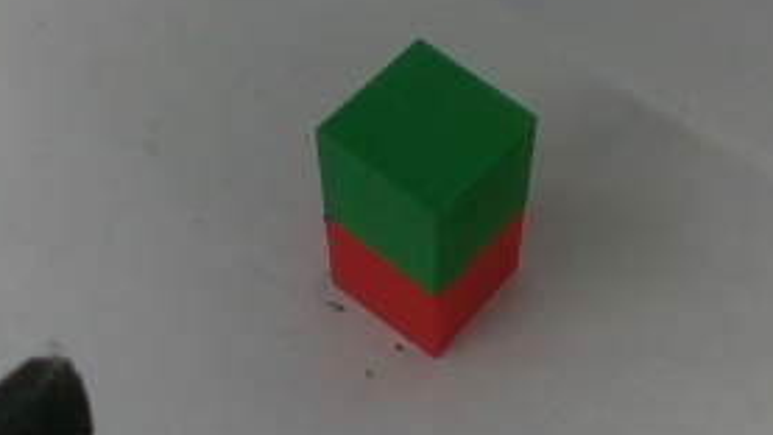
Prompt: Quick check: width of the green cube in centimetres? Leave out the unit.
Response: 6.6

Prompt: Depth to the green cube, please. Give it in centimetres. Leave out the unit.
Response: 38.7

